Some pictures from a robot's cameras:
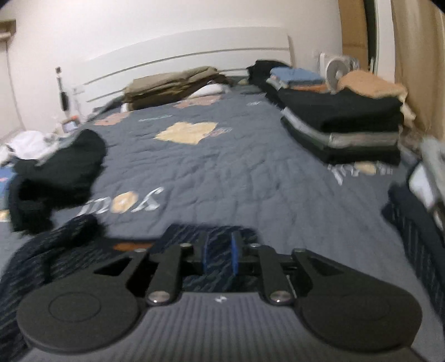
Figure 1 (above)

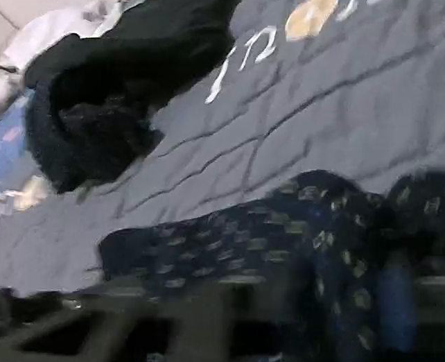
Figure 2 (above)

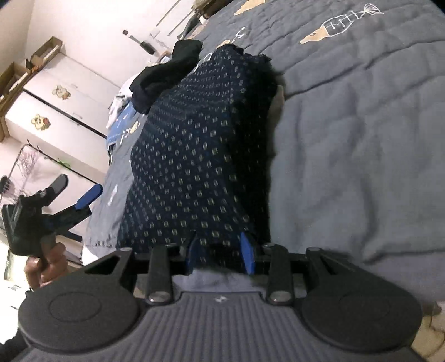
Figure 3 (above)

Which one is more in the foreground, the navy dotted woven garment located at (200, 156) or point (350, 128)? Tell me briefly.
Closer: point (350, 128)

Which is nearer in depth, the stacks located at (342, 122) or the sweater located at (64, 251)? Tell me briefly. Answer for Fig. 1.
Should be the sweater.

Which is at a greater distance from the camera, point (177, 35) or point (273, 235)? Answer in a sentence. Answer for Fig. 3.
The farther one is point (177, 35).

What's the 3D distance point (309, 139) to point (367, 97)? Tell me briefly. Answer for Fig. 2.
Somewhere around 4.4 cm.

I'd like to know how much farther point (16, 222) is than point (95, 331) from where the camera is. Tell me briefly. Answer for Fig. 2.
Close to 64.5 cm.

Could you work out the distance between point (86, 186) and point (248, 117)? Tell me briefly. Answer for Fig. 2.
Roughly 25.4 cm in a straight line.

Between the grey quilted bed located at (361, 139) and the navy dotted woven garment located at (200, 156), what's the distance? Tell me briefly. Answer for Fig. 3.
About 12.7 cm, straight-line.

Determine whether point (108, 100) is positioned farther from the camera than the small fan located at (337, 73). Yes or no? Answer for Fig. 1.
Yes

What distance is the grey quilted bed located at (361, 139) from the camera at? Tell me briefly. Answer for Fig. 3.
Roughly 11.7 cm.

